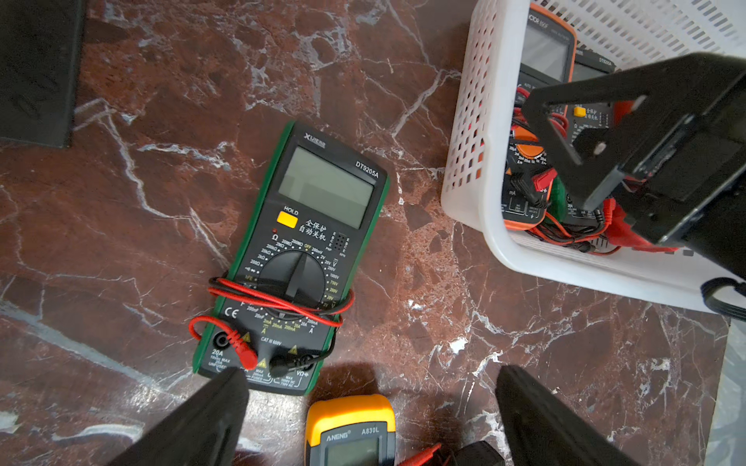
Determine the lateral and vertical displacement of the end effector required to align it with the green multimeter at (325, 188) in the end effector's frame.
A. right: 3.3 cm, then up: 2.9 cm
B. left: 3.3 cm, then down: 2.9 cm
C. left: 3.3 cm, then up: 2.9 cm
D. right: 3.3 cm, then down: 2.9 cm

C

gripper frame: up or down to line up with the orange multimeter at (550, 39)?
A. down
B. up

B

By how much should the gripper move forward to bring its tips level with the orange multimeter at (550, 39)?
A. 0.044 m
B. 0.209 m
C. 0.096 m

B

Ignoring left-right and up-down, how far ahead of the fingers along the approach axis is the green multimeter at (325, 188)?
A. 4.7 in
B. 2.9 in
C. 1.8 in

A

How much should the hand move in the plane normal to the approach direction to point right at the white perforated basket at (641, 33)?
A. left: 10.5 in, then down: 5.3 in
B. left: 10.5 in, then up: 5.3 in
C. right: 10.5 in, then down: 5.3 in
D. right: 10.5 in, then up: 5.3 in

D

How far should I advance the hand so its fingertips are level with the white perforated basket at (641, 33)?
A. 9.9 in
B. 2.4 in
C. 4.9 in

A

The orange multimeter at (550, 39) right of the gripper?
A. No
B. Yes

B

